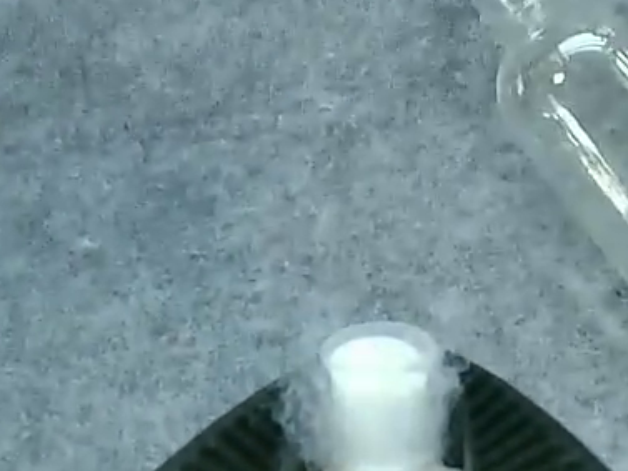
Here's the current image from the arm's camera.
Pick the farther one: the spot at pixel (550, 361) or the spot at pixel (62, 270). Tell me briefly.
The spot at pixel (62, 270).
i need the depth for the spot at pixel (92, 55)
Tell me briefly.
About 0.245m from the camera.
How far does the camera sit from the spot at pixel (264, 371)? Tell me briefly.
Roughly 0.227m.
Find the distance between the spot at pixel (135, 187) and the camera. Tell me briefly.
Around 0.241m.
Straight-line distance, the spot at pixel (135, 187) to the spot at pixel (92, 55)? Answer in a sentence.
The distance is about 0.043m.
